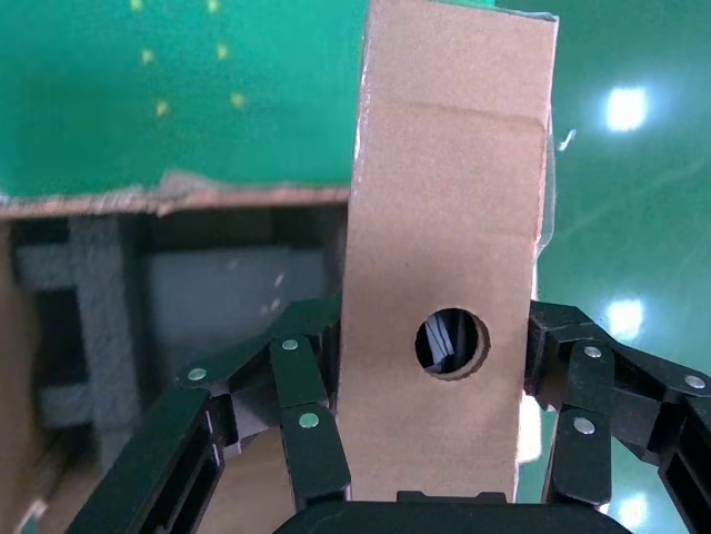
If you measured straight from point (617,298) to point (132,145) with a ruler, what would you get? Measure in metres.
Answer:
0.67
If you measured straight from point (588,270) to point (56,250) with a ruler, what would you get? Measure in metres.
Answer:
0.65
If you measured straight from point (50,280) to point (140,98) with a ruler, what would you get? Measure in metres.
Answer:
0.21
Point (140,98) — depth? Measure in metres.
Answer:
0.53
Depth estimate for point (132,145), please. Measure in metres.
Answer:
0.54
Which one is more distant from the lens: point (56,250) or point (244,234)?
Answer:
point (244,234)
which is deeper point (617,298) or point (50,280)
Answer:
point (617,298)
